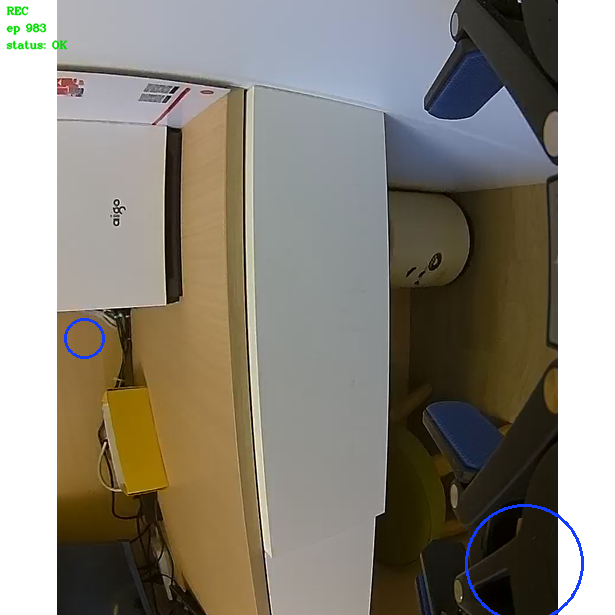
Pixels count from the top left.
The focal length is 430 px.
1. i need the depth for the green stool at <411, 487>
89.4 cm
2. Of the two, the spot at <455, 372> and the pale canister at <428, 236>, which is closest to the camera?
The pale canister at <428, 236>
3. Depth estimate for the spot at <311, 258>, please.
39.9 cm
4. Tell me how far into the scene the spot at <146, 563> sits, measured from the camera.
83.4 cm
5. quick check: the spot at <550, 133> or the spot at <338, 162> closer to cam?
The spot at <550, 133>
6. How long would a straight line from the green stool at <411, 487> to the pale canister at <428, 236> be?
57.2 cm
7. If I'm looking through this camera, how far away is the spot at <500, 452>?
7.4 cm
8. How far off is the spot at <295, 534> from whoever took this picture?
42.9 cm
